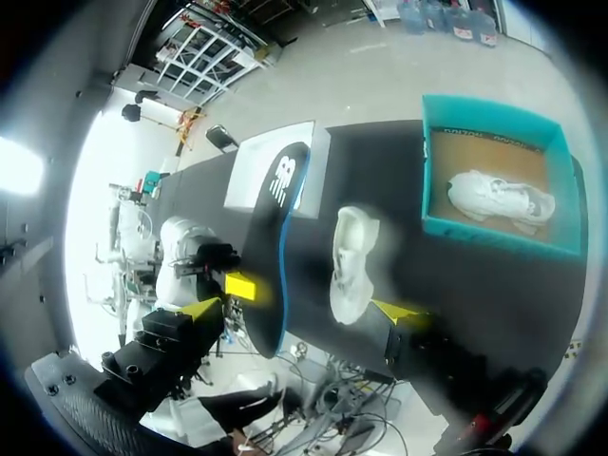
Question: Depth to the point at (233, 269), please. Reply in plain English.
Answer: Somewhere near 0.293 m.

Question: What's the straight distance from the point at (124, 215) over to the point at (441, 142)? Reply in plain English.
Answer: Best guess: 4.642 m.

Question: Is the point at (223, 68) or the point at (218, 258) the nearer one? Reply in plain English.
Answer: The point at (218, 258) is in front.

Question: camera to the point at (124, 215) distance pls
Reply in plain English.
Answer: Roughly 2.944 m from the viewpoint.

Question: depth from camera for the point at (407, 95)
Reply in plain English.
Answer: About 1.190 m from the camera.

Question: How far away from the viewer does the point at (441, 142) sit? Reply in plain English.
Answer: The point at (441, 142) sits about 0.387 m away.

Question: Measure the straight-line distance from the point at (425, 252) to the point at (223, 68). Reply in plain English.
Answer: roughly 4.656 m

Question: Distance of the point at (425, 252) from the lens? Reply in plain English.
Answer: 0.404 m from the camera.

